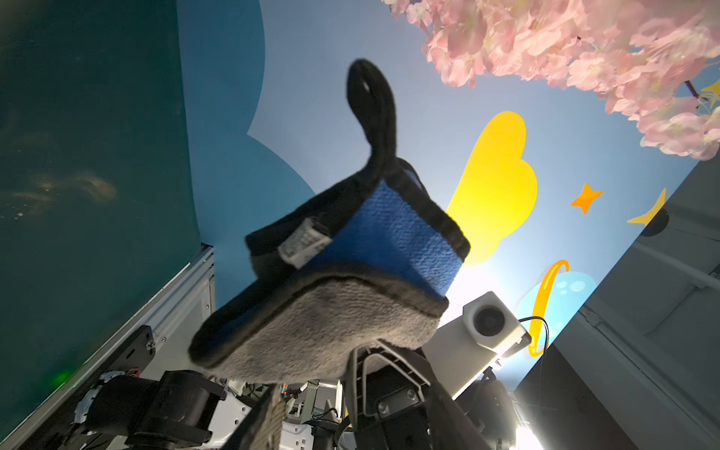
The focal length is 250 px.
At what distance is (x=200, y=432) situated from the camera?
1.039 ft

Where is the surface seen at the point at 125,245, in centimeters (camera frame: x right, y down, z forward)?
(-30.1, 0.7, 32.9)

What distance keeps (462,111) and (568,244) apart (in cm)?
37.5

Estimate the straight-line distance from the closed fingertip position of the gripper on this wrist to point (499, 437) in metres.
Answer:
0.215

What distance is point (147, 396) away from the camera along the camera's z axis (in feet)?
1.057

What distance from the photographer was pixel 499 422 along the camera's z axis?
0.752 ft

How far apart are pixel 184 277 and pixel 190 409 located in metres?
0.236

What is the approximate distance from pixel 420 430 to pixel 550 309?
64.5cm

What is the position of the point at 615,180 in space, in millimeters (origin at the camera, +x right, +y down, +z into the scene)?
(499, -107, 483)

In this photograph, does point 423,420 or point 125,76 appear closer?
point 423,420

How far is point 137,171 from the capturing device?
32.6cm

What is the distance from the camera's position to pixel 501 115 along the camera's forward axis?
42.8 cm

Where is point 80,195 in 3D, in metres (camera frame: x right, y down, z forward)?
(-0.283, -0.043, 0.258)

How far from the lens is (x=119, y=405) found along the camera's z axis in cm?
31.0

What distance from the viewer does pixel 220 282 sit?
0.579 meters

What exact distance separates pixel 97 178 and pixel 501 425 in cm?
47.1

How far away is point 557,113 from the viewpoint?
42.8cm

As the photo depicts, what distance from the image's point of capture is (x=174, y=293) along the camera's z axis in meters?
0.455

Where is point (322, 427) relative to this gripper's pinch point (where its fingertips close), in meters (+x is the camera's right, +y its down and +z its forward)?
(-0.059, 0.267, 0.360)

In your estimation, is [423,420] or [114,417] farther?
[114,417]

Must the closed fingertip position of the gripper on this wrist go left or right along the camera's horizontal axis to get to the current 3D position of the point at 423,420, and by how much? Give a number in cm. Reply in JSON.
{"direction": "right", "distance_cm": 4.7}

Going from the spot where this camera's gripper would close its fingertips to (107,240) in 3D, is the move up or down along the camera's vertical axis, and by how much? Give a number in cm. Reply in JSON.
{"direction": "up", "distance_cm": 4.9}

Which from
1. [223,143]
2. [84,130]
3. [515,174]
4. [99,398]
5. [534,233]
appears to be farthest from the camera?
[534,233]

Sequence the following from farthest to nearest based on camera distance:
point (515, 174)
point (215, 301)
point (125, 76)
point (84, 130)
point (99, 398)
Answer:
point (215, 301), point (515, 174), point (99, 398), point (125, 76), point (84, 130)

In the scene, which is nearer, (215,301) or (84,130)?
(84,130)

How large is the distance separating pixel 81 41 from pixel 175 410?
38.1 cm

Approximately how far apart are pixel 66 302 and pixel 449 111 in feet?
1.830
